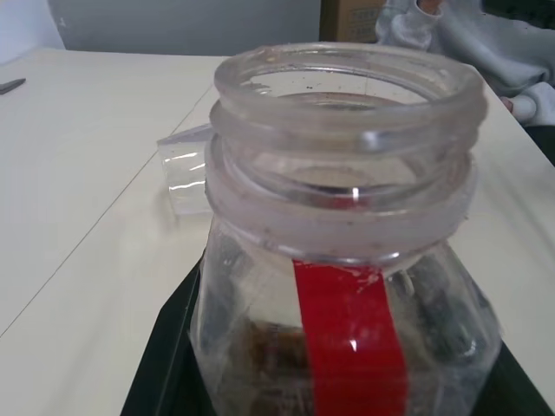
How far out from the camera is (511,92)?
879mm

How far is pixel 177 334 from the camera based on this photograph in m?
0.07

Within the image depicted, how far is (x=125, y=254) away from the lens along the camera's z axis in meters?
0.24

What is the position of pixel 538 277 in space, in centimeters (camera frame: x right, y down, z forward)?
(17.1, 4.3, 21.9)

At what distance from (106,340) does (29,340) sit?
0.04 metres

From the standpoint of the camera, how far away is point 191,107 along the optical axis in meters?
0.41

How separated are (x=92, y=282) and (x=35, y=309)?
34 mm

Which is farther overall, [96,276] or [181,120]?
[181,120]

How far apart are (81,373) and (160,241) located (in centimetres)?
9.7

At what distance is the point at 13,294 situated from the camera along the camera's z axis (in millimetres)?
218

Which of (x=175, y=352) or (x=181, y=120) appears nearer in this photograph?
(x=175, y=352)

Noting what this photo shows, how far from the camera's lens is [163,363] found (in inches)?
2.39

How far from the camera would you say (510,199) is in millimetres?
276

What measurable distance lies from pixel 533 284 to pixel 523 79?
87.8 centimetres

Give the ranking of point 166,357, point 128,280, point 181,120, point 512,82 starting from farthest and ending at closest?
point 512,82 → point 181,120 → point 128,280 → point 166,357

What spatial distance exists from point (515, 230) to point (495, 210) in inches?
0.89

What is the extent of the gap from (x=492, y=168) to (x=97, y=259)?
33.2cm

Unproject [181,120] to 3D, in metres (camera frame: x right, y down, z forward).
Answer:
(-0.106, -0.103, 0.389)

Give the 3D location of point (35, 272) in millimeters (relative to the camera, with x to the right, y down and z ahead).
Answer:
(-164, 42, 231)

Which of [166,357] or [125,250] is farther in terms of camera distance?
[125,250]

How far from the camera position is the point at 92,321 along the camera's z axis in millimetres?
202

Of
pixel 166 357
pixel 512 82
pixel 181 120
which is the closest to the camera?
pixel 166 357

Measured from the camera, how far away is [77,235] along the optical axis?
0.843ft
